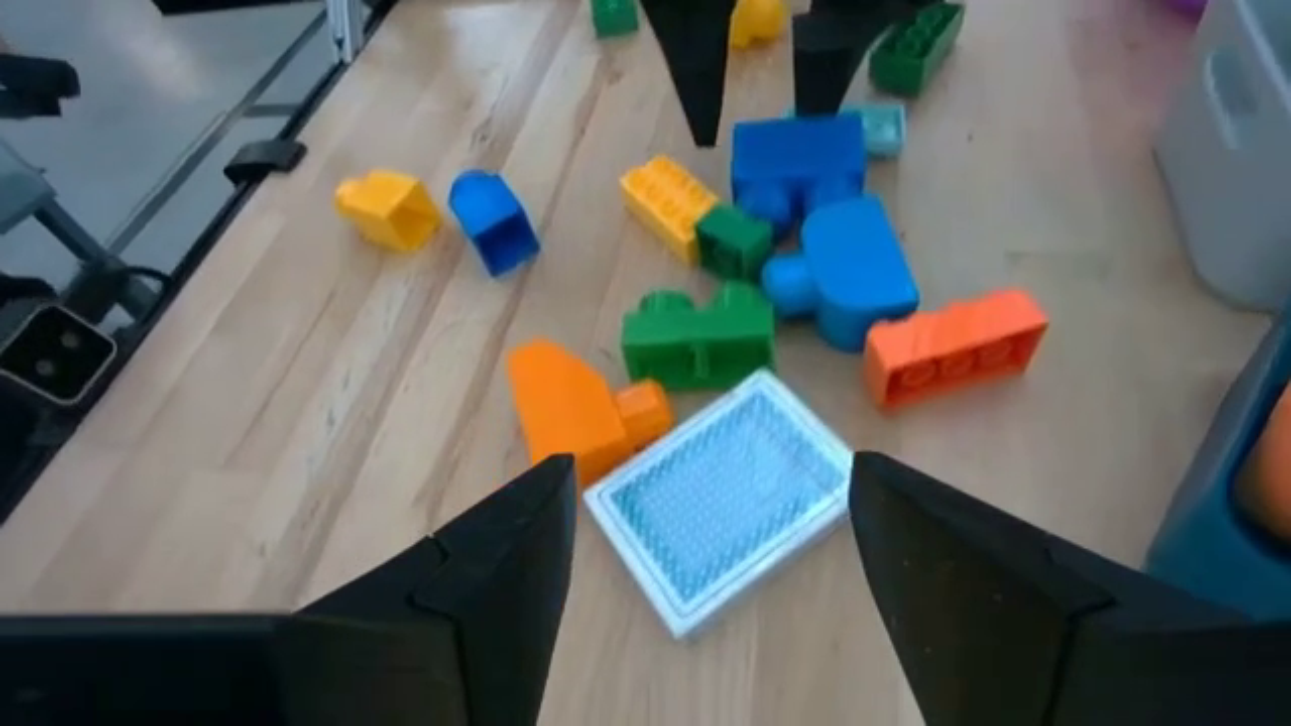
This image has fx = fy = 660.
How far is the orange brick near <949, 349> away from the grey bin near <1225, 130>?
Roughly 14.2cm.

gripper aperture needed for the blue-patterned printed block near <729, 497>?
I'd put it at 6.4cm.

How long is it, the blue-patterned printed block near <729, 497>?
It's about 9.0cm long.

